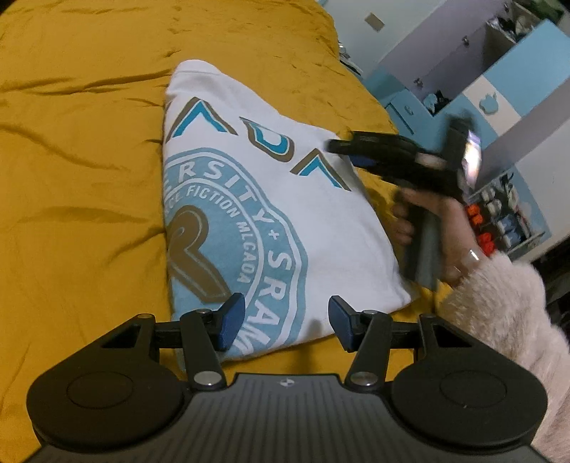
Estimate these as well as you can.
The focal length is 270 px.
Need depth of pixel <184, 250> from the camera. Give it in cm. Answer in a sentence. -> The distance from the camera to pixel <184, 250> comes out to 17.3 cm.
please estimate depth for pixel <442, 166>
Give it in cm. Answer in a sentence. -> The z-distance from the camera to pixel <442, 166> is 20.7 cm.
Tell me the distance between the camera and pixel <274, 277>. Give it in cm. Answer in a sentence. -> The picture puts pixel <274, 277> at a depth of 19.6 cm.
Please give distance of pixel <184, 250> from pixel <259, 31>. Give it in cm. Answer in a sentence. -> The segment joining pixel <184, 250> and pixel <259, 31> has a length of 80.3 cm.
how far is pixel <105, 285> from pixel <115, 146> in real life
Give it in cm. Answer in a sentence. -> The distance from pixel <115, 146> to pixel <105, 285> is 13.3 cm.
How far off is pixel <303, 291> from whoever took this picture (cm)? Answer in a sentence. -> Along the camera's viewing axis, pixel <303, 291> is 20.6 cm out.
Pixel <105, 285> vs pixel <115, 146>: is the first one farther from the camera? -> no
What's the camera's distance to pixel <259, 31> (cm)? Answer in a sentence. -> Pixel <259, 31> is at a depth of 64.7 cm.
